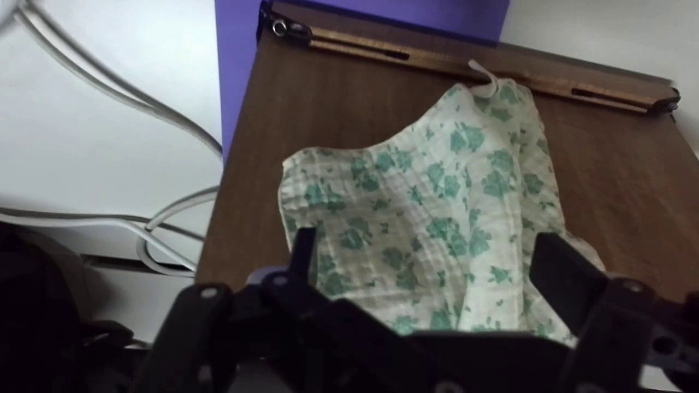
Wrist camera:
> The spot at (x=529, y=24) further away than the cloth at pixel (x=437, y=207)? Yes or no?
Yes.
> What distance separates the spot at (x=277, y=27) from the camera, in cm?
32.5 cm.
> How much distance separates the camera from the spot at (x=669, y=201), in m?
0.309 m.
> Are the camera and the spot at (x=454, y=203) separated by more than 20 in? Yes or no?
No.
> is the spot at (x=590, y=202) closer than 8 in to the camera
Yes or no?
No.
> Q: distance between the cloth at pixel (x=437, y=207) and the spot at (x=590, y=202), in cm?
12.6 cm.
